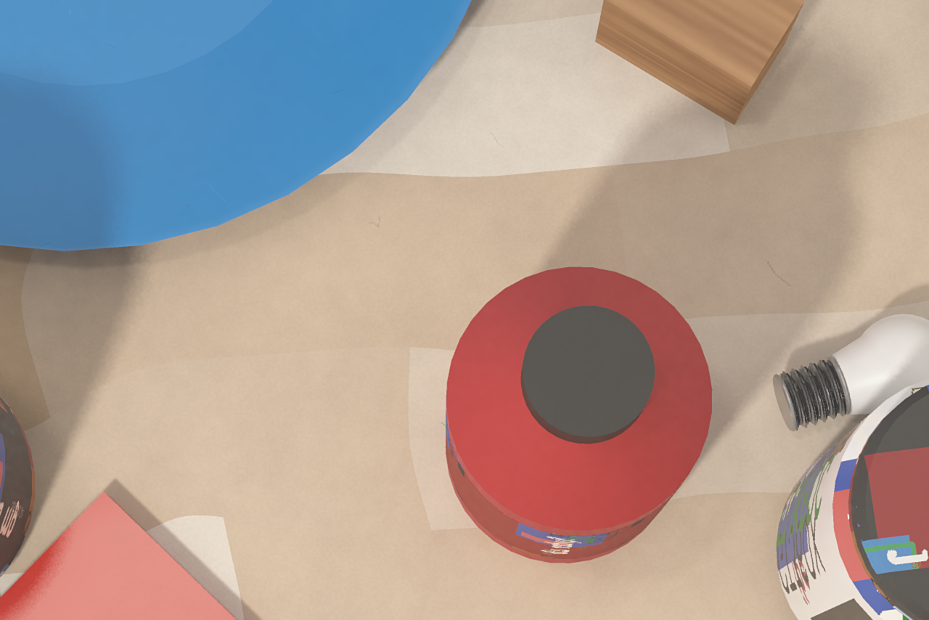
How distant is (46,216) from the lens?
2.426 feet

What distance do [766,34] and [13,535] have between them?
0.241 metres

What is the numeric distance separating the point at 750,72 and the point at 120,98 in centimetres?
17.6

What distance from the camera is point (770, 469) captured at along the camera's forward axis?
750mm

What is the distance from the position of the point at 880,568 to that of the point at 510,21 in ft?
0.746

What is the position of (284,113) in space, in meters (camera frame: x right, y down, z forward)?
(-0.050, -0.054, 0.751)

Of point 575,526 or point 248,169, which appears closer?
point 575,526

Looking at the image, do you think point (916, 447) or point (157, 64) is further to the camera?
point (157, 64)

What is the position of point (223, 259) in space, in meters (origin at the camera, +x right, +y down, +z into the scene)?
(-0.067, -0.014, 0.759)

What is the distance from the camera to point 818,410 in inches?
28.96

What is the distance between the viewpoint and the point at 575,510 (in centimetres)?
64.4

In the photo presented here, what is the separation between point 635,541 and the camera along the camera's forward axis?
0.747 m

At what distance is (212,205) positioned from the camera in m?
0.739

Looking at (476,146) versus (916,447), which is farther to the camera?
(476,146)

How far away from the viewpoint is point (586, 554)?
0.721m

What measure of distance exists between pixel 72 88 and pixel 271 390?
0.102 metres

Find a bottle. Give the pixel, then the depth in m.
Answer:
(574, 412), 0.611 m

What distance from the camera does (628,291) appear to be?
65.2cm
